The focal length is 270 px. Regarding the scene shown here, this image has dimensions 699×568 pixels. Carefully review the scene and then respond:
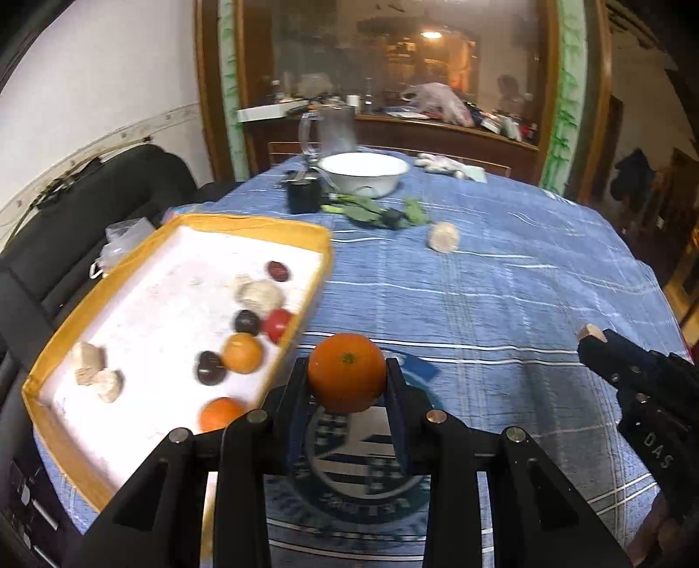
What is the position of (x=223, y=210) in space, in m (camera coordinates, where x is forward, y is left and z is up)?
(0.402, 0.207, 0.142)

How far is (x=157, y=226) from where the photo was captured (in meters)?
0.78

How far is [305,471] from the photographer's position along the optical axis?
0.15 metres

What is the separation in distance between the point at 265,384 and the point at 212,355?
6.4 centimetres

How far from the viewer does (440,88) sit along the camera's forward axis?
2.354 ft

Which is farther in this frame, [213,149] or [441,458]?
[213,149]

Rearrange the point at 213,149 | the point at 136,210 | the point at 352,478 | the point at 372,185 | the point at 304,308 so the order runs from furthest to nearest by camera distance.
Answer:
the point at 213,149 > the point at 136,210 > the point at 372,185 > the point at 304,308 > the point at 352,478

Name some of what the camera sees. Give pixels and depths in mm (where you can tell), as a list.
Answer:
- small black box (302, 197): 370 mm
- red fruit (278, 324): 205 mm
- black sofa (88, 210)
- glass mug (332, 131)
- white bowl (363, 173)

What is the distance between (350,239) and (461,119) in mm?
774

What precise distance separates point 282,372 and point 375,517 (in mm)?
117

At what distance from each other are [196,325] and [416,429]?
0.22 m

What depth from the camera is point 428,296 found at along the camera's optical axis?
0.869 feet

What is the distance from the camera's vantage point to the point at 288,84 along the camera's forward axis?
3.147 feet

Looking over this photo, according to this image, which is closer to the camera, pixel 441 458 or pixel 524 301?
pixel 441 458

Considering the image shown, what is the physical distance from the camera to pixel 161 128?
0.93 metres

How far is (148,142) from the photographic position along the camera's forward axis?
0.77 meters

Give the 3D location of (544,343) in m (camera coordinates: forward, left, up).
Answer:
(0.215, -0.198, -0.048)

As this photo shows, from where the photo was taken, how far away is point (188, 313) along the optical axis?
236 millimetres
